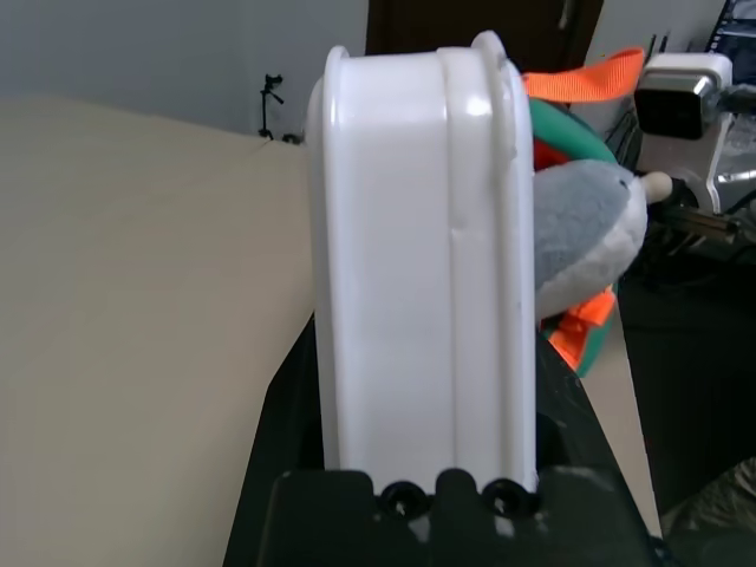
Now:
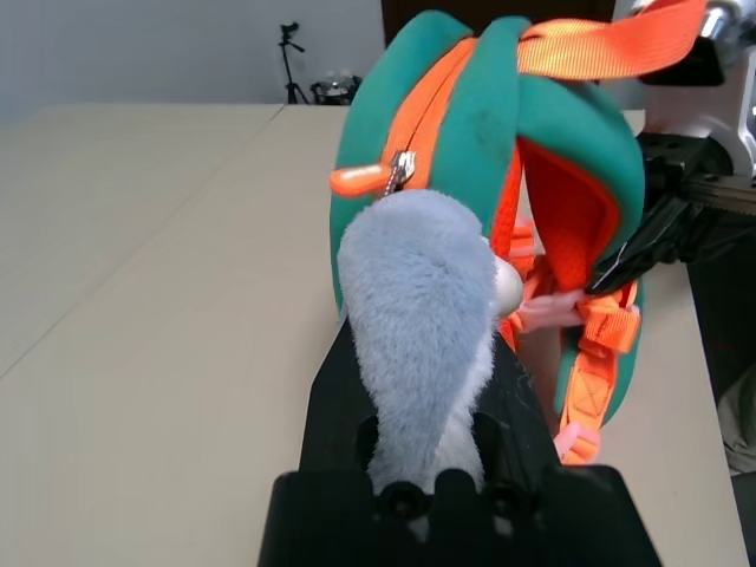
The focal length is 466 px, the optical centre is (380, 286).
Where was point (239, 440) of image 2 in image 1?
[220, 402]
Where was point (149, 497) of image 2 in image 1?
[119, 442]
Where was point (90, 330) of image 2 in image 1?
[65, 282]
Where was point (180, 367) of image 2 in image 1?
[161, 330]
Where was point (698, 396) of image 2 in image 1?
[639, 423]
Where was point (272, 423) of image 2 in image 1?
[255, 392]
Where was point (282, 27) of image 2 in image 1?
[267, 77]
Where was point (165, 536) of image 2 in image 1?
[135, 481]
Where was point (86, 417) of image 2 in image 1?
[54, 360]
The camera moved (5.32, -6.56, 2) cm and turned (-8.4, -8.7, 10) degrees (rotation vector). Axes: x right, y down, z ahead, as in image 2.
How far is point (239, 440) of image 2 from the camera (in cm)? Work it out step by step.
Match in image 1: (220, 402)
Lens distortion: small
Corrected for the turn = (220, 402) rotated by (8.4, 8.7, -10) degrees = (314, 347)
Disparity in y = 347 - 440 = -93 px
Pixels from centre = 347 - 286 = 61 px
Depth = (focal length · move down - pixels from centre · move ahead) / disparity = (466 · (-6.56) - 61 · 2) / (-93) = (-3056.96 - 122) / (-93) = -3178.96 / (-93) = 34.2 cm
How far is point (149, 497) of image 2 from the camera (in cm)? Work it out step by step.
Match in image 1: (119, 442)
Lens distortion: small
Corrected for the turn = (119, 442) rotated by (8.4, 8.7, -10) degrees = (235, 394)
Disparity in y = 394 - 497 = -103 px
Pixels from centre = 394 - 286 = 108 px
Depth = (focal length · move down - pixels from centre · move ahead) / disparity = (466 · (-6.56) - 108 · 2) / (-103) = (-3056.96 - 216) / (-103) = -3272.96 / (-103) = 31.8 cm
